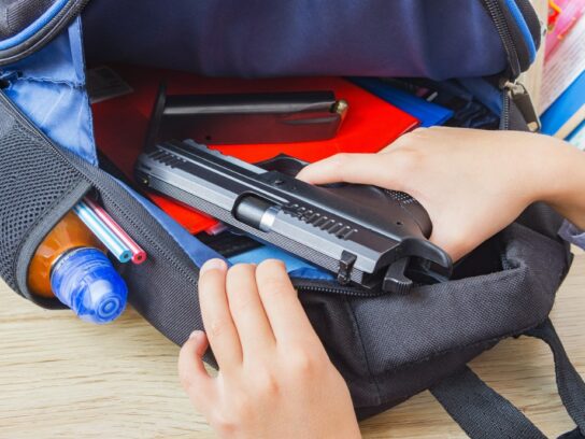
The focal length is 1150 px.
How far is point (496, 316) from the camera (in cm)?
64.3
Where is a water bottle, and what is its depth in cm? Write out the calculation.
Position in the image: (77, 272)
Edges: (47, 235), (115, 317)
Size in the image = sqrt((115 - 47)^2 + (317 - 235)^2) = 107 px
Real size: about 6.1 cm
Depth = focal length * real size / size in the image = 1150 * 6.1 / 107 = 65.6 cm
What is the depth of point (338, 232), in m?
0.650
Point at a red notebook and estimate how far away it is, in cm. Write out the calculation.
Position in the image: (138, 109)
Edges: (96, 125), (415, 122)
Size in the image = sqrt((415 - 96)^2 + (125 - 122)^2) = 319 px
Real size: about 22.2 cm
Depth = focal length * real size / size in the image = 1150 * 22.2 / 319 = 80.0 cm
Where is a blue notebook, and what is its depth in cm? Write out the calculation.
Position in the image: (405, 101)
Edges: (351, 78), (446, 121)
Size in the image = sqrt((446 - 351)^2 + (121 - 78)^2) = 104 px
Real size: about 7.5 cm
Depth = focal length * real size / size in the image = 1150 * 7.5 / 104 = 82.9 cm
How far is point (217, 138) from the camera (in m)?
0.777
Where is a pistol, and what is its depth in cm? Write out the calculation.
Position in the image: (303, 215)
Edges: (140, 157), (452, 265)
Size in the image = sqrt((452 - 140)^2 + (265 - 157)^2) = 330 px
Real size: about 19.3 cm
Depth = focal length * real size / size in the image = 1150 * 19.3 / 330 = 67.3 cm
